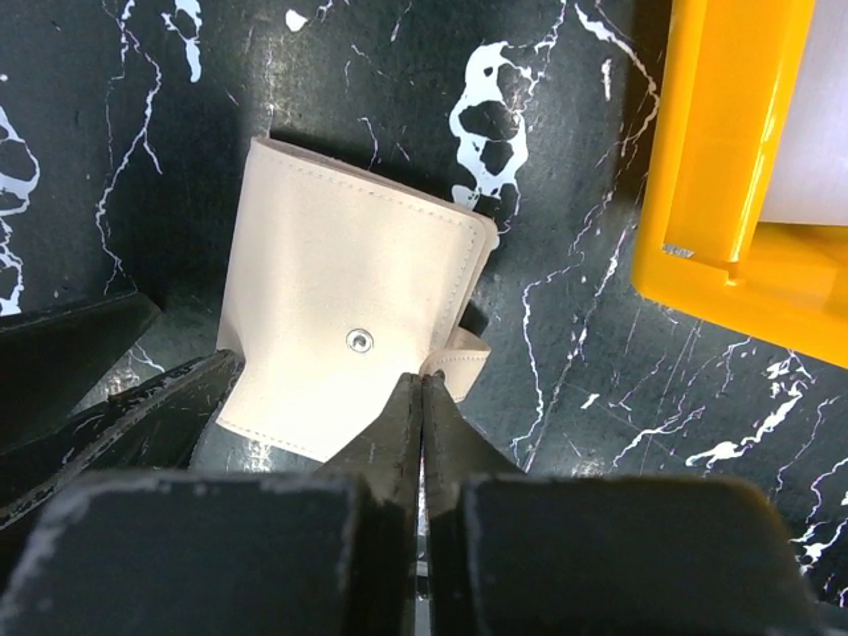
<question>Relative to the gripper, is the small orange square plastic tray at pixel <770, 281> on the left?
A: Yes
B: No</question>
<answer>B</answer>
<question>What's the depth to the small orange square plastic tray at pixel <770, 281>?
A: 12.8 cm
B: 21.7 cm</question>
<answer>A</answer>
